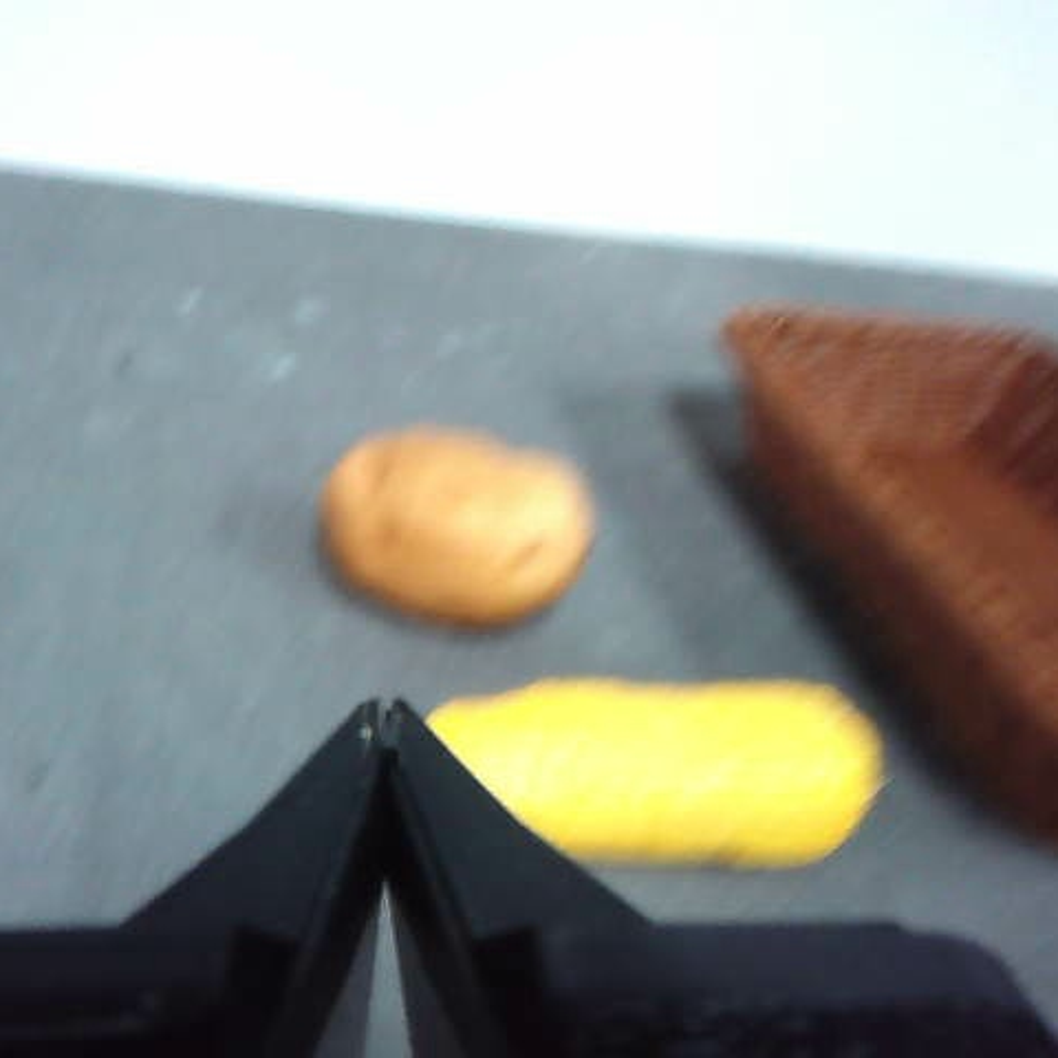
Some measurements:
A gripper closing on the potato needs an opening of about 9 centimeters.
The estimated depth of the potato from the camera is 32 centimeters.
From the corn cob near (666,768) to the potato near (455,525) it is 10 centimeters.
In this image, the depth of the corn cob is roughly 26 centimeters.
